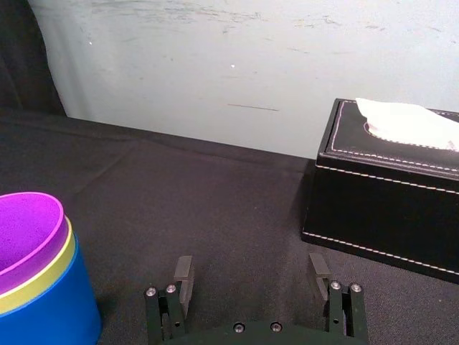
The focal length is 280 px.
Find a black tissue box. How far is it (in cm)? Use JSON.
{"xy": [383, 204], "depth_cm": 21.1}
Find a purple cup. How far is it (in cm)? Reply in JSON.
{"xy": [34, 229], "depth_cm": 17.3}
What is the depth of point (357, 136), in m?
0.231
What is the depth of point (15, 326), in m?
0.132
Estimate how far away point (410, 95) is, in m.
0.515
